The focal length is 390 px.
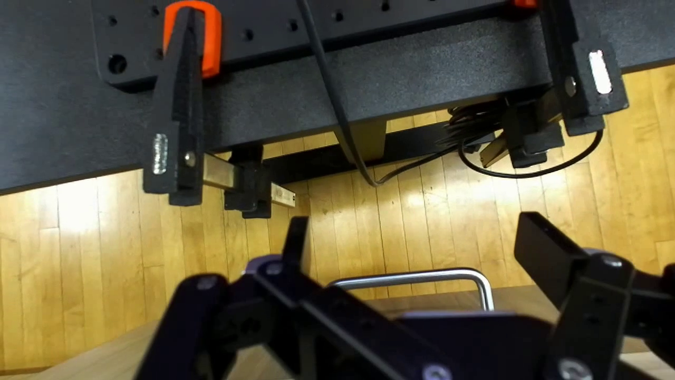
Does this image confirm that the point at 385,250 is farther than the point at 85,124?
Yes

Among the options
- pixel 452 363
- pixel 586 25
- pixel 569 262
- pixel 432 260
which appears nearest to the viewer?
pixel 452 363

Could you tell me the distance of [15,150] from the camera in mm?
231

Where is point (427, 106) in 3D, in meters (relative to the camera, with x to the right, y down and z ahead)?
(0.048, -0.045, 0.210)

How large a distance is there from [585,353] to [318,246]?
3.012 ft

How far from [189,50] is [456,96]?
140mm

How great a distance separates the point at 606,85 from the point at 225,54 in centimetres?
18.0

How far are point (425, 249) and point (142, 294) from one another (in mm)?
734

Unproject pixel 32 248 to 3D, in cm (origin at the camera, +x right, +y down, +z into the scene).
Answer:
(-82.0, 15.5, 103.4)

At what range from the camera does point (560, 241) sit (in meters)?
0.132

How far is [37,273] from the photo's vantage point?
1.026m

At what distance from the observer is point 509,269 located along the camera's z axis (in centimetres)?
94.4

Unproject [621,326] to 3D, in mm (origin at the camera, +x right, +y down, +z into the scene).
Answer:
(62, 30, 85)

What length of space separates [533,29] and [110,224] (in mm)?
1098

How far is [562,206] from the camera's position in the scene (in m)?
0.950

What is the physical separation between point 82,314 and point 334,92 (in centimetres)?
111.0

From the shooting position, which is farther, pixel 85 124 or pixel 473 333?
pixel 85 124

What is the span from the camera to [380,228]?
973mm

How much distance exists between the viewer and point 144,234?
1016 mm

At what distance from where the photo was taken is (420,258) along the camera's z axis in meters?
0.960

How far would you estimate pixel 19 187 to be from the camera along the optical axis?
0.229m

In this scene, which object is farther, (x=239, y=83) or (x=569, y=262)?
(x=239, y=83)

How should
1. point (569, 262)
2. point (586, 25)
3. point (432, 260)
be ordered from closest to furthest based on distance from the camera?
1. point (569, 262)
2. point (586, 25)
3. point (432, 260)
